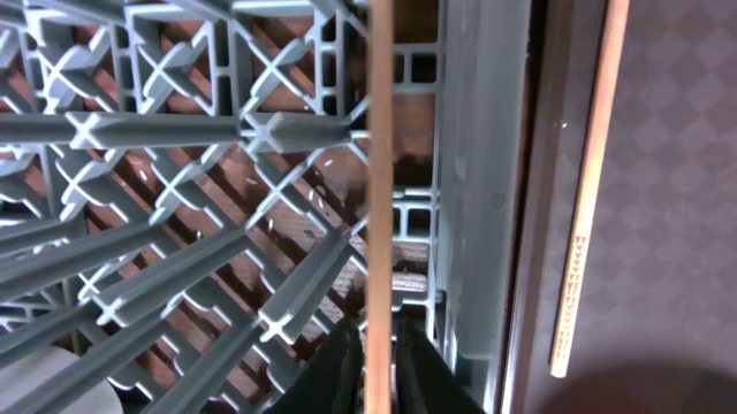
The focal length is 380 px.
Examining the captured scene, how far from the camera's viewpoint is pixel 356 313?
0.193 m

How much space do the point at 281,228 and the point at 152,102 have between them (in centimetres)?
8.6

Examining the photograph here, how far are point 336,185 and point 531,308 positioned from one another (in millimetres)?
112

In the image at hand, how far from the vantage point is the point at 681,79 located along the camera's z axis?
15.3 cm

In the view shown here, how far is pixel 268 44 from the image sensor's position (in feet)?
0.554

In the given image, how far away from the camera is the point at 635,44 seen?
0.501 ft

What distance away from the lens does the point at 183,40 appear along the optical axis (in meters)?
0.174

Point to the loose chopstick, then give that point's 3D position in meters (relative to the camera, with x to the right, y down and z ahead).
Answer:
[572,286], at (0.096, 0.038, 0.176)

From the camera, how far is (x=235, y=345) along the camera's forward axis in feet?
0.601

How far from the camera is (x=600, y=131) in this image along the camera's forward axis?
161mm

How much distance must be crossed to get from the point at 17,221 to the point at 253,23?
0.171 meters

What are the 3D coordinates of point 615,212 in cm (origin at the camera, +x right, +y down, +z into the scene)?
(11.0, 0.2, 16.8)

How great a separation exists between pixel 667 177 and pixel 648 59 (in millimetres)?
51

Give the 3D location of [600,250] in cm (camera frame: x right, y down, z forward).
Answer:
(10.6, 2.0, 17.2)

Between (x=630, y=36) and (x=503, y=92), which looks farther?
(x=630, y=36)

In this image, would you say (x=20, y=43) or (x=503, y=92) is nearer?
(x=503, y=92)

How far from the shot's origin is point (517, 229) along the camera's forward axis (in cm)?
17.6

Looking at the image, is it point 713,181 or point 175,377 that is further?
point 175,377
